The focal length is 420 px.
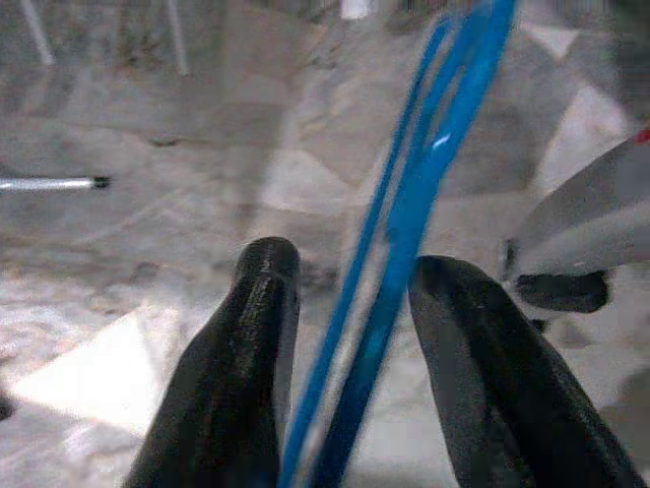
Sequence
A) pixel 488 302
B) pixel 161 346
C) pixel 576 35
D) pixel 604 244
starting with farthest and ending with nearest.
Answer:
pixel 576 35
pixel 161 346
pixel 604 244
pixel 488 302

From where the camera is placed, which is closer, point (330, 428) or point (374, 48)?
point (330, 428)

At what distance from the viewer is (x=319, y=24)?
1067 millimetres

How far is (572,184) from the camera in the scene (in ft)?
1.20

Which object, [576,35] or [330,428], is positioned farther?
[576,35]

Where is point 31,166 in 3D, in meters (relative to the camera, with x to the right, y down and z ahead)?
(-0.709, -0.184, 0.981)

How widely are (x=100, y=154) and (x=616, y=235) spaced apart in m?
1.03

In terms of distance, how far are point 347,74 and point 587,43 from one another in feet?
1.82

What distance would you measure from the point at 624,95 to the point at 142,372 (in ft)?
3.74

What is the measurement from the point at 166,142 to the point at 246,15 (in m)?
0.44

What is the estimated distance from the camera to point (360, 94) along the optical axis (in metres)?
0.96

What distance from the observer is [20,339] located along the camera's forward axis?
0.82m

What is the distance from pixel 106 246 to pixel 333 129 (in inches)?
21.86

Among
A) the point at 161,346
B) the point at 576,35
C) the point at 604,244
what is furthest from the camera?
the point at 576,35

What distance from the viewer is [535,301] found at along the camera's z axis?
0.45 meters

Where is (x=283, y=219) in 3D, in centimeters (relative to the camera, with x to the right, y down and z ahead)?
(-9.3, -5.0, 85.8)

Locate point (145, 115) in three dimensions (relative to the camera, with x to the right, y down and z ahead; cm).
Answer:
(-44.7, -31.2, 100.5)

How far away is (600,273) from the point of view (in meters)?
0.39

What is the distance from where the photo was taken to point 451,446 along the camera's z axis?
7.6 cm

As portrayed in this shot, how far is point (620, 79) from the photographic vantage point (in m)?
0.90

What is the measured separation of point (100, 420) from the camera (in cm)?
73.5

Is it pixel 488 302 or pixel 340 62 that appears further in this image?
pixel 340 62

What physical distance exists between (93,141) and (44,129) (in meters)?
0.15
